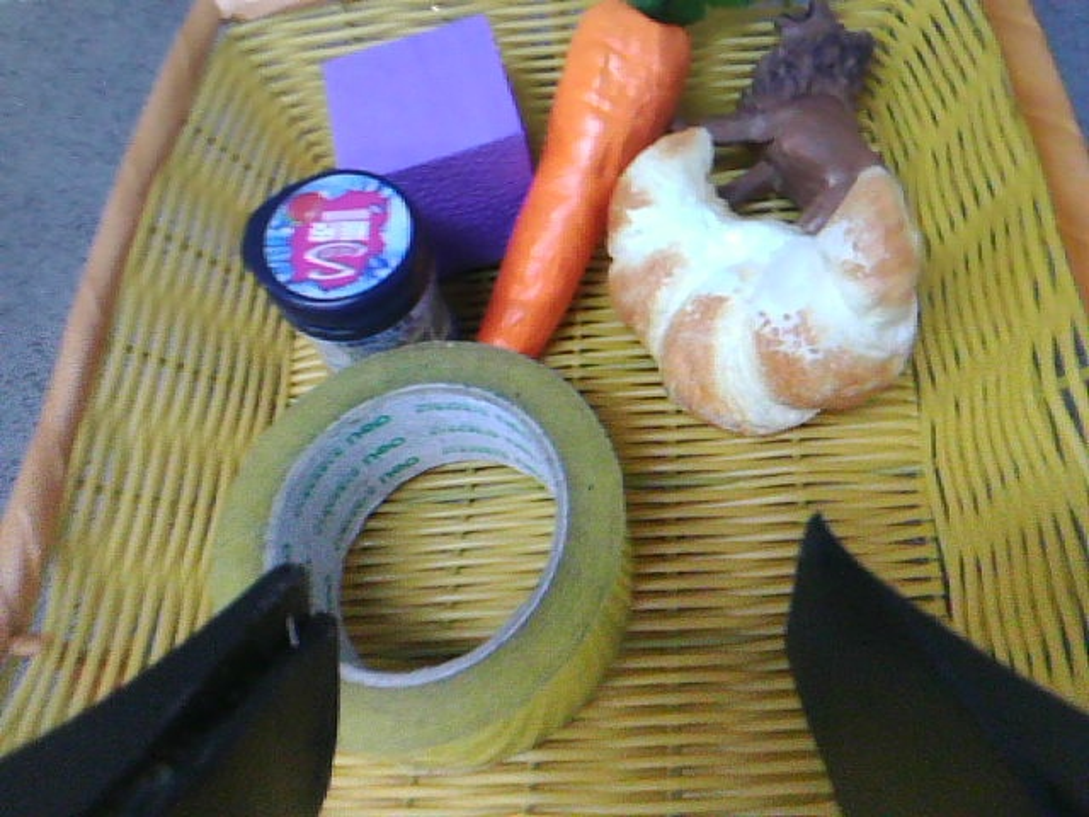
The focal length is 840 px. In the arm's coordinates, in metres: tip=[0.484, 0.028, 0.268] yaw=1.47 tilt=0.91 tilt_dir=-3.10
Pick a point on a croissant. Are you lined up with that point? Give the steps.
Croissant: pixel (773, 322)
Spot straight below the gripper: (648, 754)
Offset right in the image ≈ 0.046 m
Offset up in the image ≈ 0.099 m
Image right, in the arm's axes = (cos(yaw), sin(yaw)) = (cos(1.47), sin(1.47)) = (0.101, 0.995)
Image up, in the arm's axes = (-sin(yaw), cos(yaw)) = (-0.995, 0.101)
Move = offset right × image right + offset up × image up = 0.046 × (0.101, 0.995) + 0.099 × (-0.995, 0.101) = (-0.094, 0.056) m
Target = tip + move = (0.484, 0.028) + (-0.094, 0.056) = (0.390, 0.084) m
Distance to move = √((-0.094)² + 0.056²) = 0.109 m
Lined up (within 0.02 m)? 0.109 ≥ 0.02, so no
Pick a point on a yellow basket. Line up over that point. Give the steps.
Yellow basket: pixel (955, 480)
Spot straight below the gripper: (648, 754)
Offset right in the image ≈ 0.095 m
Offset up in the image ≈ 0.070 m
Image right, in the arm's axes = (cos(yaw), sin(yaw)) = (cos(1.47), sin(1.47)) = (0.101, 0.995)
Image up, in the arm's axes = (-sin(yaw), cos(yaw)) = (-0.995, 0.101)
Move = offset right × image right + offset up × image up = 0.095 × (0.101, 0.995) + 0.070 × (-0.995, 0.101) = (-0.060, 0.102) m
Target = tip + move = (0.484, 0.028) + (-0.060, 0.102) = (0.424, 0.130) m
Distance to move = √((-0.060)² + 0.102²) = 0.118 m
Already lined up (within 0.02 m)? 0.118 ≥ 0.02, so no
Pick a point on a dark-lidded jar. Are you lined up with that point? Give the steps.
Dark-lidded jar: pixel (337, 251)
Spot straight below the gripper: (648, 754)
Offset right in the image ≈ -0.070 m
Offset up in the image ≈ 0.122 m
Image right, in the arm's axes = (cos(yaw), sin(yaw)) = (cos(1.47), sin(1.47)) = (0.101, 0.995)
Image up, in the arm's axes = (-sin(yaw), cos(yaw)) = (-0.995, 0.101)
Move = offset right × image right + offset up × image up = -0.070 × (0.101, 0.995) + 0.122 × (-0.995, 0.101) = (-0.128, -0.057) m
Target = tip + move = (0.484, 0.028) + (-0.128, -0.057) = (0.356, -0.029) m
Distance to move = √((-0.128)² + (-0.057)²) = 0.140 m
Lined up (within 0.02 m)? 0.140 ≥ 0.02, so no
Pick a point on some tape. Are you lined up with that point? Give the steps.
Tape: pixel (421, 407)
Spot straight below the gripper: (648, 754)
Offset right in the image ≈ -0.057 m
Offset up in the image ≈ 0.092 m
Image right, in the arm's axes = (cos(yaw), sin(yaw)) = (cos(1.47), sin(1.47)) = (0.101, 0.995)
Image up, in the arm's axes = (-sin(yaw), cos(yaw)) = (-0.995, 0.101)
Move = offset right × image right + offset up × image up = -0.057 × (0.101, 0.995) + 0.092 × (-0.995, 0.101) = (-0.097, -0.047) m
Target = tip + move = (0.484, 0.028) + (-0.097, -0.047) = (0.387, -0.019) m
Distance to move = √((-0.097)² + (-0.047)²) = 0.108 m
Lined up (within 0.02 m)? 0.108 ≥ 0.02, so no
